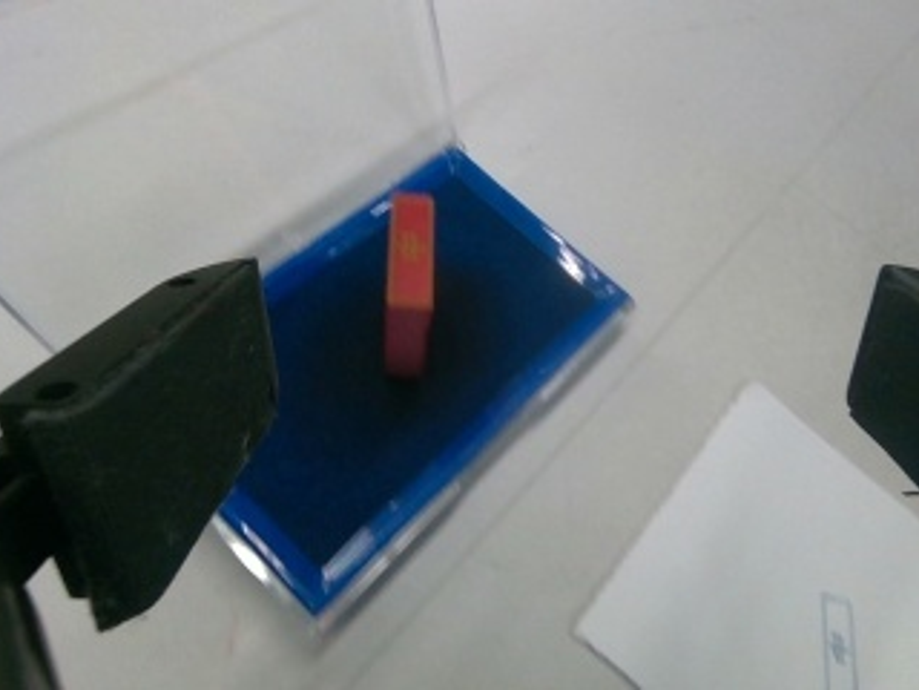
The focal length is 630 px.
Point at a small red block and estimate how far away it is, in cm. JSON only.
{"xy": [412, 222], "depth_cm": 15.2}
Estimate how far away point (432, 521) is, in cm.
17.8
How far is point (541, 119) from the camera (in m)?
0.257
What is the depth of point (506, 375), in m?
0.187
